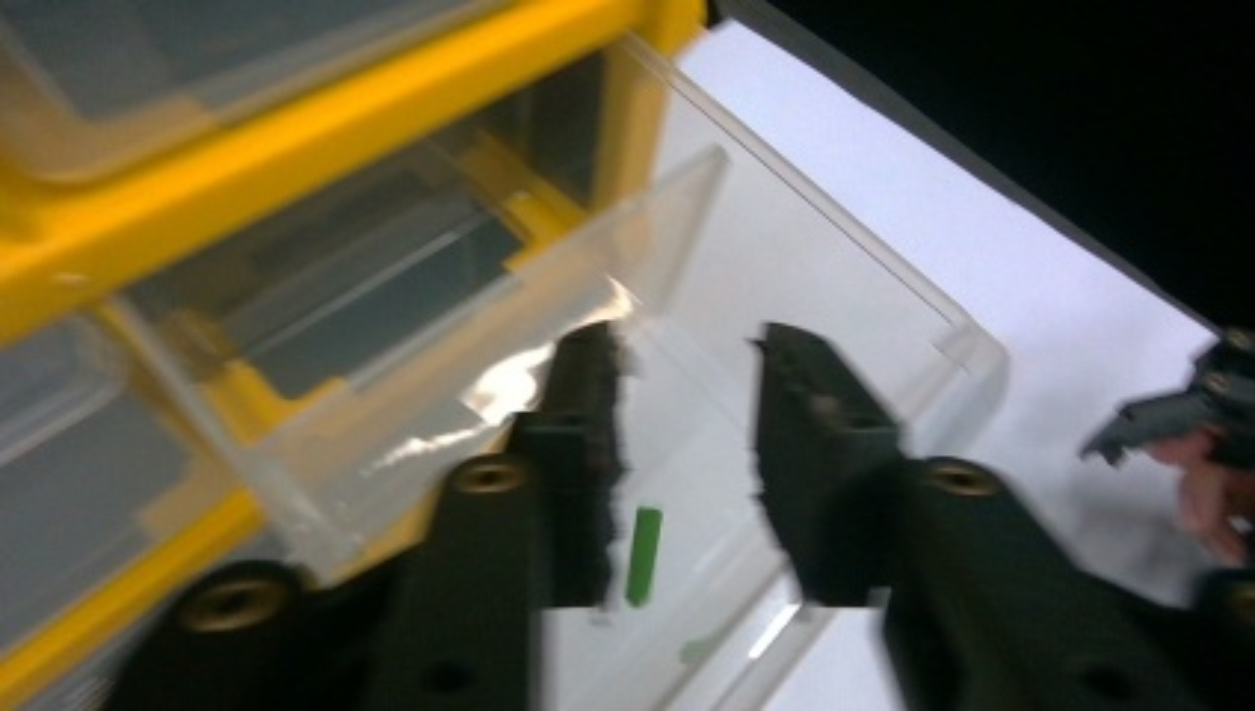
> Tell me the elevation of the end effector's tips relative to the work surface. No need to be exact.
8 inches.
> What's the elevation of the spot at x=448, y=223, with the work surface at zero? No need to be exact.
5 inches.
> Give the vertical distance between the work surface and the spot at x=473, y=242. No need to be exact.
5 inches.
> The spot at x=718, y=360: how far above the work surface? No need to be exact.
5 inches.
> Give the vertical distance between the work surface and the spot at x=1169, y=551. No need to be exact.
0 inches.
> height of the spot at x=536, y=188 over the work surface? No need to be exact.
5 inches.
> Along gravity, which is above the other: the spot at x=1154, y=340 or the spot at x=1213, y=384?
The spot at x=1213, y=384.
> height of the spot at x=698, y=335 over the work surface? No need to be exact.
5 inches.
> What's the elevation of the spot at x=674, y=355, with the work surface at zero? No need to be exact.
5 inches.
